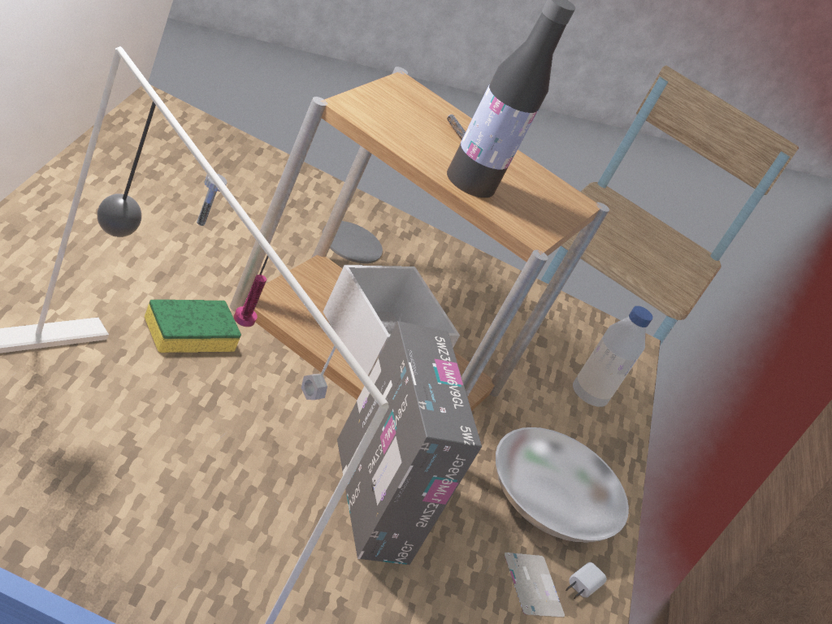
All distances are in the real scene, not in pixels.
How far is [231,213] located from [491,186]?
1.651 feet

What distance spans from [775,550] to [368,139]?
153.6cm

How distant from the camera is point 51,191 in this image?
156.9cm

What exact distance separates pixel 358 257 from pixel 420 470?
57.9cm

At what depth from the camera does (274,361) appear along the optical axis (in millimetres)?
1485

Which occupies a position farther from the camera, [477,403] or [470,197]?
[477,403]

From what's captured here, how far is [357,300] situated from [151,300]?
0.25 metres

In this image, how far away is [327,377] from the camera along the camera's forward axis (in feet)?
4.92

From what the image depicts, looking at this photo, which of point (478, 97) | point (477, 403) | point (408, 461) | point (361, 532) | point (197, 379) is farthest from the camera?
point (478, 97)

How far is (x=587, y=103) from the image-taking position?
4.91m

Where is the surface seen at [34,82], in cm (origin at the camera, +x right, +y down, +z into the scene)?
(-45.7, -27.5, 142.9)

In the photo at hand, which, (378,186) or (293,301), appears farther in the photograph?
(378,186)

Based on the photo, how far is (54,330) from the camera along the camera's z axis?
4.444 ft

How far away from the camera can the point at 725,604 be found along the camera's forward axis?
8.425 ft

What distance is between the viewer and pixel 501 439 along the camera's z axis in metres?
1.48

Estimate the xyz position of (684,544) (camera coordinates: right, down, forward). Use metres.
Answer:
(0.694, 0.601, 3.079)

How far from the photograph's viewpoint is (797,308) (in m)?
4.40
